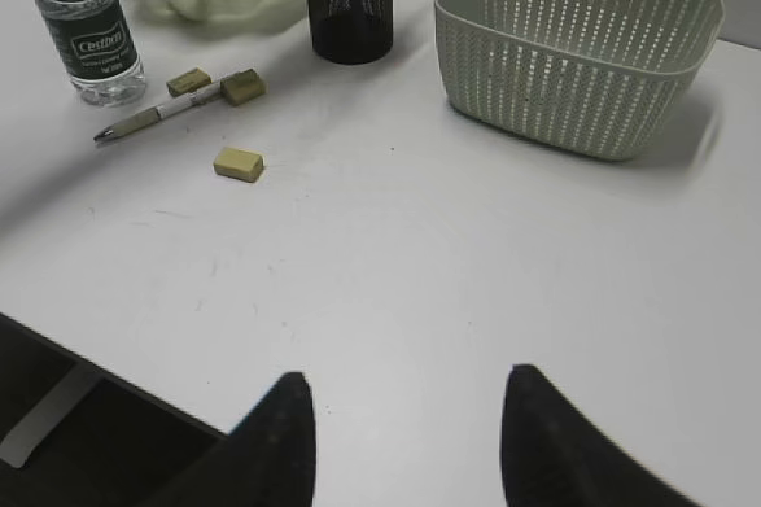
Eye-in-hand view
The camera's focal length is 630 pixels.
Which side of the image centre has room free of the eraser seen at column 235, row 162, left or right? right
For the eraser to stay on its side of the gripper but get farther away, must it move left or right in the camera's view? left
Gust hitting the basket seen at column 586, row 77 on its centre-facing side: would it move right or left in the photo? right
